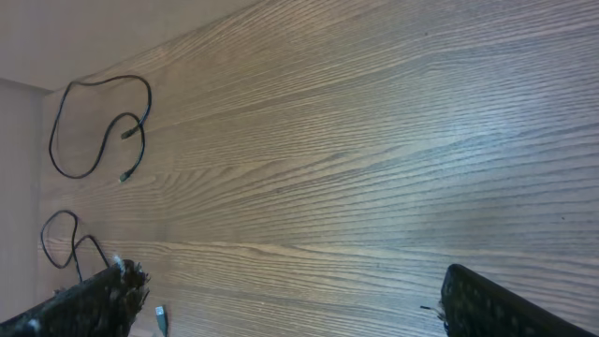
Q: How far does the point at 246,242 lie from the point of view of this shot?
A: 460 mm
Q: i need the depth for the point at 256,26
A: 478 mm
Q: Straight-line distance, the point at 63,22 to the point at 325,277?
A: 601 mm
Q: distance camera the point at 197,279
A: 502 mm
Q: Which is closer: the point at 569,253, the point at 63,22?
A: the point at 569,253
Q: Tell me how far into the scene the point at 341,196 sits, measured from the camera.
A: 393 mm
